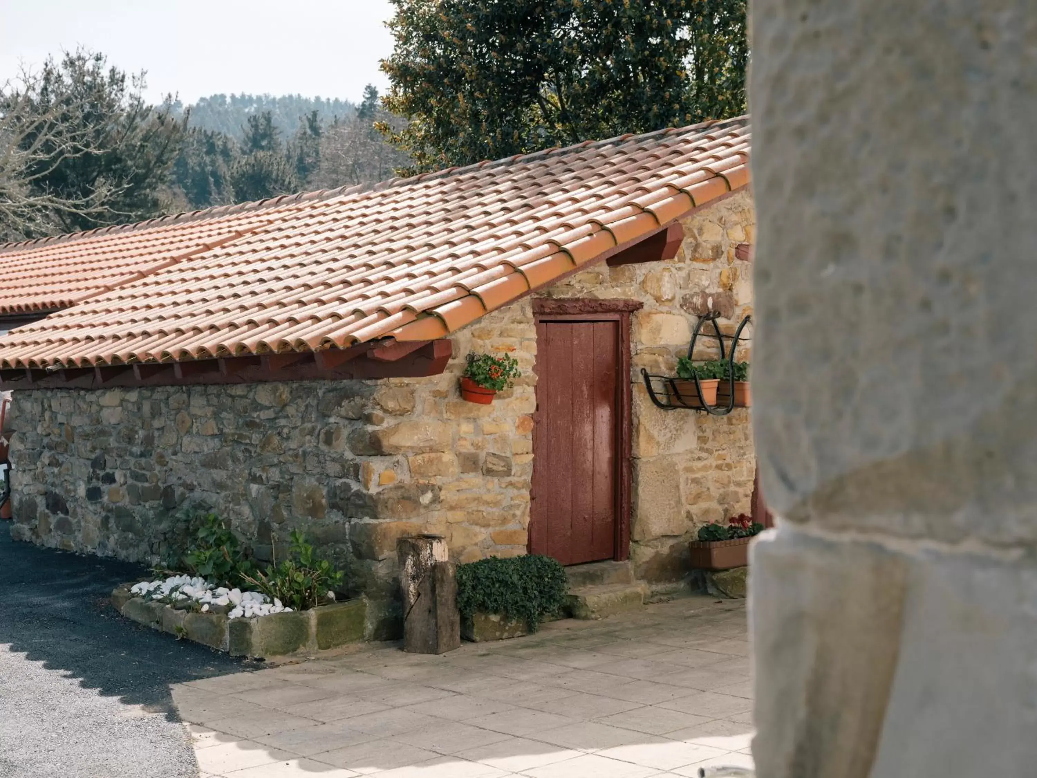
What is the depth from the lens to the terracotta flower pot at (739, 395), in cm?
910.9
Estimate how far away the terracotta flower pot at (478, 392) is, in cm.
772.7
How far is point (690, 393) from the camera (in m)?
8.90
